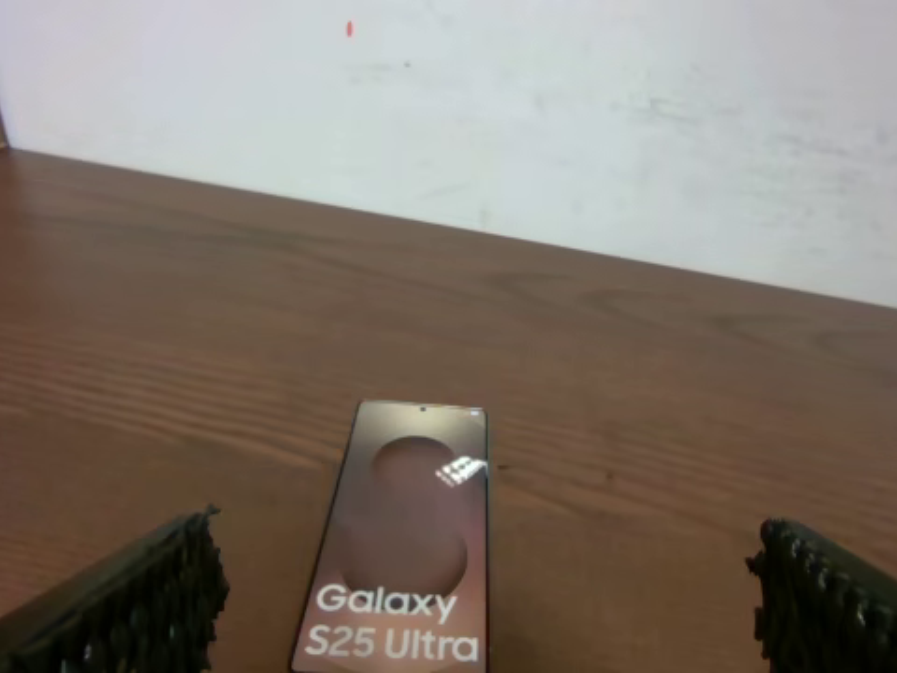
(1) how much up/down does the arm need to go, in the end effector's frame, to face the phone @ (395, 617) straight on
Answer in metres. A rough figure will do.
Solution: down 0.14
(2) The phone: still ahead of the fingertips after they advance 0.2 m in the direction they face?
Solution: No
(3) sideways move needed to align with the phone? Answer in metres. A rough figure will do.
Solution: left 0.04
